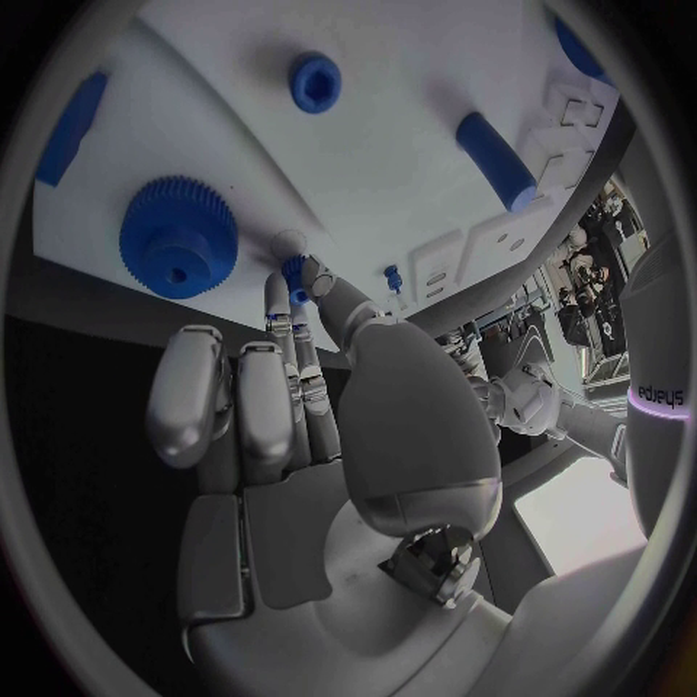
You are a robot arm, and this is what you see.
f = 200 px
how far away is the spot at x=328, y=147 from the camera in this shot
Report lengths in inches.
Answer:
2.5
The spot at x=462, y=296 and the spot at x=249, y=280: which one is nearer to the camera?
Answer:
spot at x=249, y=280
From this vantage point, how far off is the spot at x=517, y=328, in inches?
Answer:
44.4
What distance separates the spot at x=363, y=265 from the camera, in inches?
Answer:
6.2
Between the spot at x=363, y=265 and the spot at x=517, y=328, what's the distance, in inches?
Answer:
63.9
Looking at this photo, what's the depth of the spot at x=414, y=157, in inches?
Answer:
2.9
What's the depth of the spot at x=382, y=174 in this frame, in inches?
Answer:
3.2
